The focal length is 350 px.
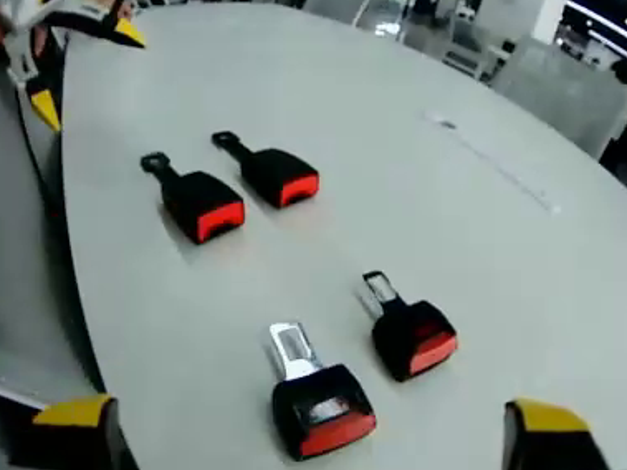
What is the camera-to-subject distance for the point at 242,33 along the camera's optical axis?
103.3 centimetres

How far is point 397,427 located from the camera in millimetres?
205

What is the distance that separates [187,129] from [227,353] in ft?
1.09

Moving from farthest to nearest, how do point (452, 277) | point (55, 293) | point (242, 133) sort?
point (242, 133), point (452, 277), point (55, 293)

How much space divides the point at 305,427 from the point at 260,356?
67 millimetres

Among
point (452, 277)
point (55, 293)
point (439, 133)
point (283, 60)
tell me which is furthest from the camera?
point (283, 60)

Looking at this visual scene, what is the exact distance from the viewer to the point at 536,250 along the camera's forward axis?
1.331ft

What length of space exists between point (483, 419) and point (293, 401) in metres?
0.15

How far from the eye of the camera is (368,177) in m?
0.43

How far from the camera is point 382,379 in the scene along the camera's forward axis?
23.1 centimetres

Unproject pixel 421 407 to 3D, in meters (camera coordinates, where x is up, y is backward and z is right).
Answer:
(-0.121, -0.218, 0.078)

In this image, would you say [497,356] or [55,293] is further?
[497,356]

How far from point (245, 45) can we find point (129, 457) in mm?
1006

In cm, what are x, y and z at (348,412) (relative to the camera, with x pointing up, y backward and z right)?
(-10.2, -18.2, 2.1)

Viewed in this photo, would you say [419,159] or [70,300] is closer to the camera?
[70,300]

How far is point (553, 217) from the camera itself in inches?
19.62

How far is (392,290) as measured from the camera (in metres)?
0.28

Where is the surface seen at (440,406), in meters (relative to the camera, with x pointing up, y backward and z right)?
(-0.123, -0.222, 0.095)

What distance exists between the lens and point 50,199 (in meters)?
0.30

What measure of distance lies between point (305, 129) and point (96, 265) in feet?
1.16

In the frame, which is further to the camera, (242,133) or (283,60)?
(283,60)

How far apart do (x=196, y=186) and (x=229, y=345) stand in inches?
5.93

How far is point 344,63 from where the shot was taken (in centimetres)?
90.2
